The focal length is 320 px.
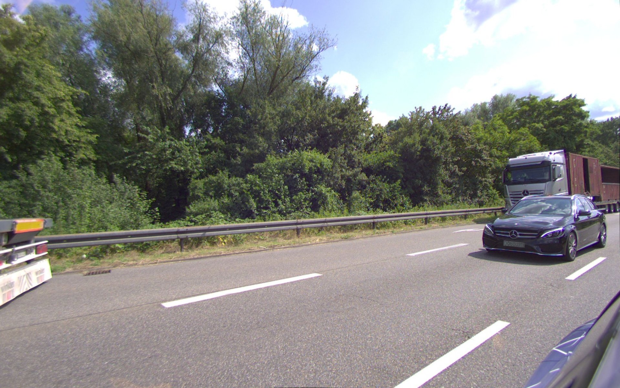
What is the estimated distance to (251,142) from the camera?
20.9 m

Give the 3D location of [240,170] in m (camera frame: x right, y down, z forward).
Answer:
(-3.87, -1.15, 18.88)

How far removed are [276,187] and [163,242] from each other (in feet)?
22.5

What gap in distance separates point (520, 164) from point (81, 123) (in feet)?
85.1

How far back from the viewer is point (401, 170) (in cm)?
2041

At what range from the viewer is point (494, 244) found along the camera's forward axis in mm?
7908

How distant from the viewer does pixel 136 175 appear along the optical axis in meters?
21.8

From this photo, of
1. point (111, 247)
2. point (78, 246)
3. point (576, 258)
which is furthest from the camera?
point (111, 247)

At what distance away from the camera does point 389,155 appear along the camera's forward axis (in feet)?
70.9

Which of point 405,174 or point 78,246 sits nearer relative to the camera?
point 78,246

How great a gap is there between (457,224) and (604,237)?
651 centimetres

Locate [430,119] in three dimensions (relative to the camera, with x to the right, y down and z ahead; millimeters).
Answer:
(9610, -5239, 24609)

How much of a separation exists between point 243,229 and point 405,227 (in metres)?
8.12

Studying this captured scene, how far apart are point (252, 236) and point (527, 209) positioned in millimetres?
8693

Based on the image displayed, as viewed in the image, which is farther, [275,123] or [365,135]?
[365,135]

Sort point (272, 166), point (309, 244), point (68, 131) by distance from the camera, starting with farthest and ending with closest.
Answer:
point (68, 131) → point (272, 166) → point (309, 244)

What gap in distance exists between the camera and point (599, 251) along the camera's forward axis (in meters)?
7.98

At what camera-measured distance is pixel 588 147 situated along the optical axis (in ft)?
131

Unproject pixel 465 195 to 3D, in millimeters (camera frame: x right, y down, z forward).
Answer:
(12674, 388, 25462)

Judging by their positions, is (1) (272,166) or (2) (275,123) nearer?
(1) (272,166)

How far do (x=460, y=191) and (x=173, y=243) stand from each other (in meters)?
22.4

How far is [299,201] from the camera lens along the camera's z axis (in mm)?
15856

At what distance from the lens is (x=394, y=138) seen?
25130 mm
